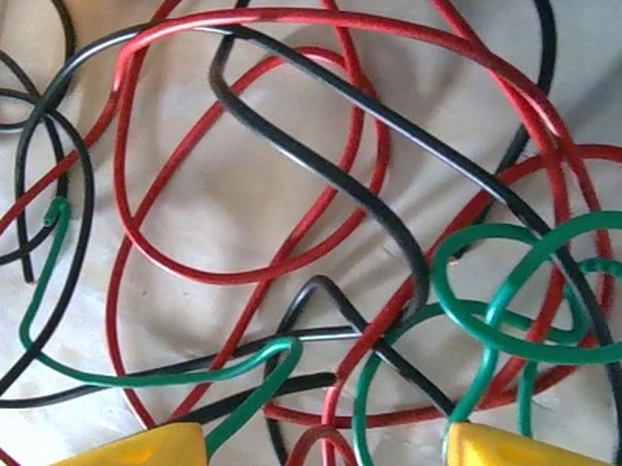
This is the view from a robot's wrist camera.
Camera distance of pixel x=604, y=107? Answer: 12.9 centimetres or so.
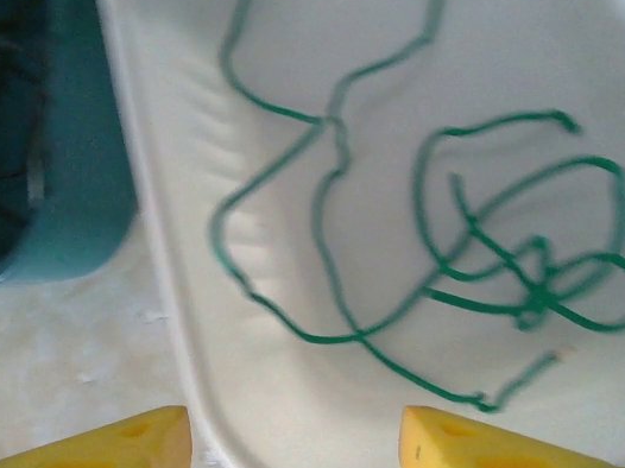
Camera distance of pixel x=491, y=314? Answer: 17.4 centimetres or so.
